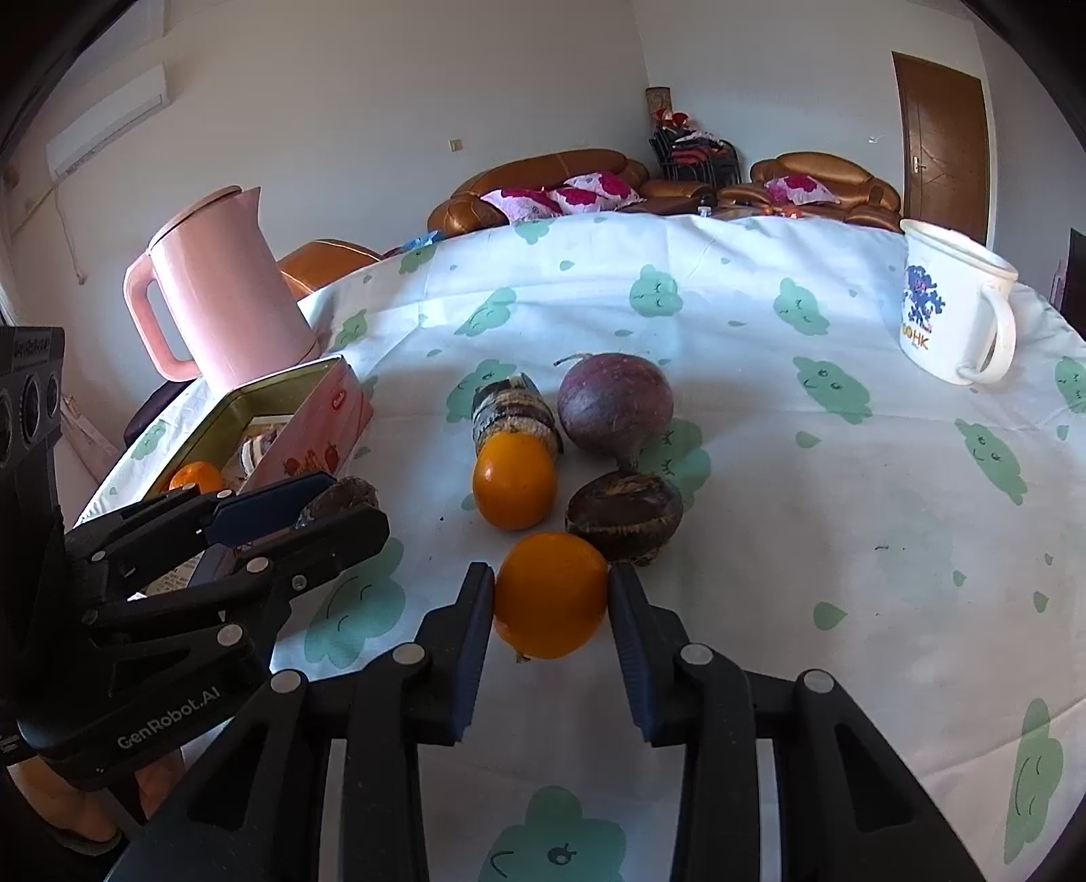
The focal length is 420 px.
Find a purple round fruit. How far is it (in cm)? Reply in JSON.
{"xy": [616, 402], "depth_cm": 16.6}
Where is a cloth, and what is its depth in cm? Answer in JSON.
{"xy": [850, 534], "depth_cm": 13.4}
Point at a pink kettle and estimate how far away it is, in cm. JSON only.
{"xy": [243, 326], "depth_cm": 31.2}
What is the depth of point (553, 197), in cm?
222.4
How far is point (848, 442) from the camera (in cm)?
16.7
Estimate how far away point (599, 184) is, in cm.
242.2
